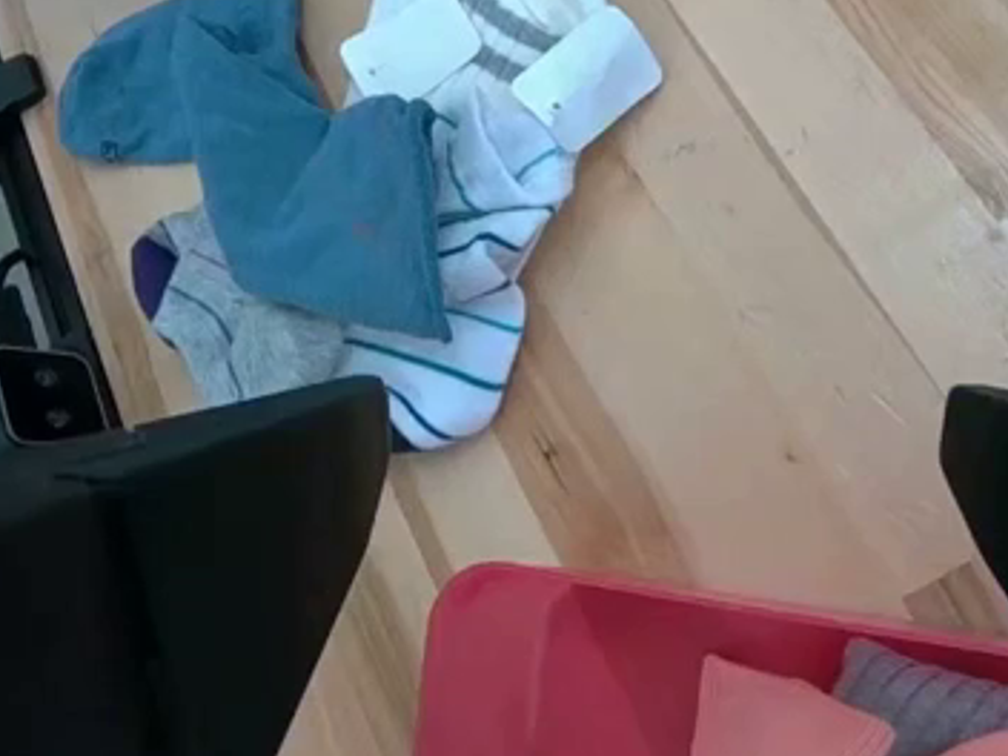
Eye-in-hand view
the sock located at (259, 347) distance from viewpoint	32.5 cm
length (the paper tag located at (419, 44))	5.0 cm
